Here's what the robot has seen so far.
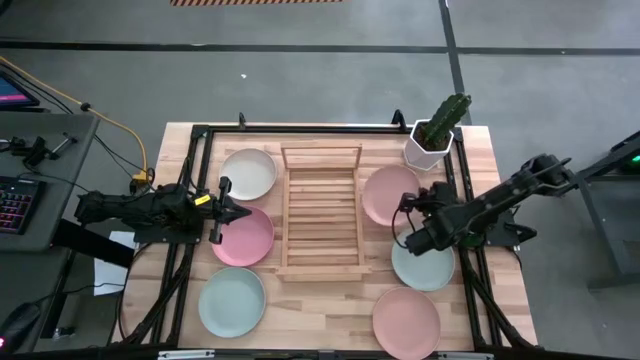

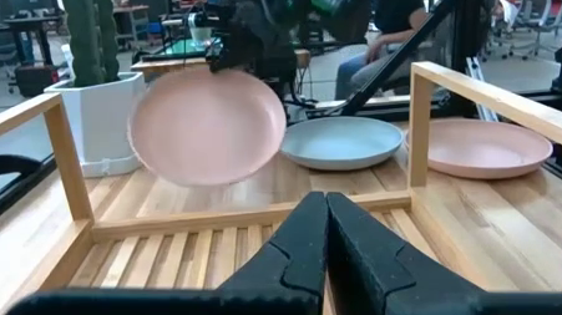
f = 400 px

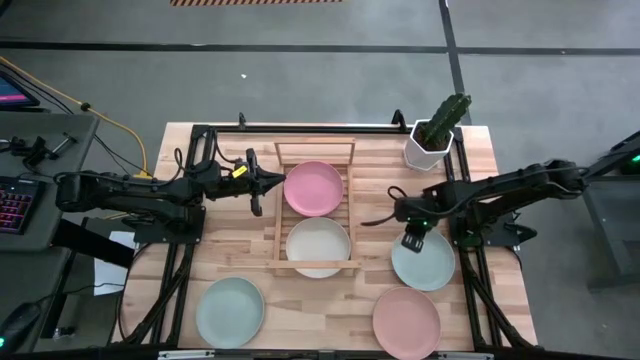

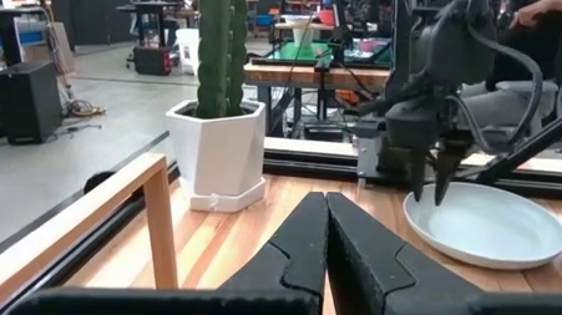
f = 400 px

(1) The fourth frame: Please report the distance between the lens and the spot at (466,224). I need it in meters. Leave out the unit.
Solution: 0.552
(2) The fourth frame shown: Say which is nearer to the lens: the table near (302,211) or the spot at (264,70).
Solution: table near (302,211)
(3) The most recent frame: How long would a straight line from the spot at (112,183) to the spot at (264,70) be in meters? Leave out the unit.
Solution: 1.393
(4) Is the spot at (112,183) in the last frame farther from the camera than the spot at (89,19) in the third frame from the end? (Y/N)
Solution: N.
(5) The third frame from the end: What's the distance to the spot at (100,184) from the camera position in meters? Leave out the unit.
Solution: 0.604
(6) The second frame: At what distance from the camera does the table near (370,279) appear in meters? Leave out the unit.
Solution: 0.065
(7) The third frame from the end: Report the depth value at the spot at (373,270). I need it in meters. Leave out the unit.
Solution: 0.065
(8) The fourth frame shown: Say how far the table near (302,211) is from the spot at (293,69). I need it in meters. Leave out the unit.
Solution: 1.576
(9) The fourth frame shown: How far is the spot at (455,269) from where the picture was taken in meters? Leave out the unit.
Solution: 0.468
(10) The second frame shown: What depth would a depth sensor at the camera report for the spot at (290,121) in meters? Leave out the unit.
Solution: 0.753
